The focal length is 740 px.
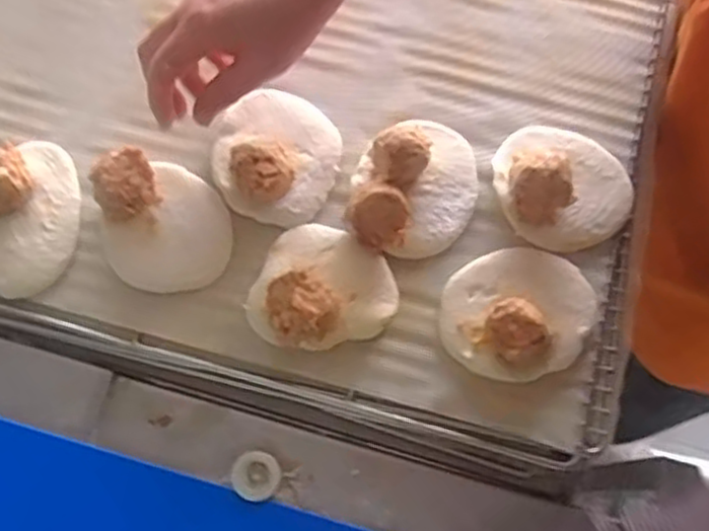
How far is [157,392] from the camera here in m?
0.502

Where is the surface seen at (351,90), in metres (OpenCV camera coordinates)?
(-0.002, -0.129, 0.548)

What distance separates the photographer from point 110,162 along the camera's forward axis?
49.8 cm

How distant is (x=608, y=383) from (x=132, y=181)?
1.137ft

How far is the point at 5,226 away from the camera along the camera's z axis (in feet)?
1.682

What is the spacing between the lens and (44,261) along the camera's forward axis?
506 millimetres

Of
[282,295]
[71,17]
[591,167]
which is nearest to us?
[282,295]

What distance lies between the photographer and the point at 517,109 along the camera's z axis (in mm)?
546

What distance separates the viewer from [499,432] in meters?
0.483

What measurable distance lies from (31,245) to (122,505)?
189 millimetres

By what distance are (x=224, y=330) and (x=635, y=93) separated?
1.123 feet

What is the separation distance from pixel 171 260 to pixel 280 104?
136 mm

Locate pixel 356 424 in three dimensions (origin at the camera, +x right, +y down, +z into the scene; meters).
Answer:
(0.001, 0.104, 0.485)

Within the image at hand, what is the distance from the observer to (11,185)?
0.502 metres

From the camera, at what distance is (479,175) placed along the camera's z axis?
20.77 inches

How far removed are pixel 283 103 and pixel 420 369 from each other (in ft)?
0.698

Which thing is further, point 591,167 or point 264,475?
point 591,167

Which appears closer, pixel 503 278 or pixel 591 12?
pixel 503 278

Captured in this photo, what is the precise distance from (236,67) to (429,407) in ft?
0.831

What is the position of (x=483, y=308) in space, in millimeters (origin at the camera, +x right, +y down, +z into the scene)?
(86, 29, 495)

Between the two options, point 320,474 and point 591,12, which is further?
point 591,12

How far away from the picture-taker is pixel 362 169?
52.3 centimetres

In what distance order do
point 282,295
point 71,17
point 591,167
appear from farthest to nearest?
point 71,17, point 591,167, point 282,295
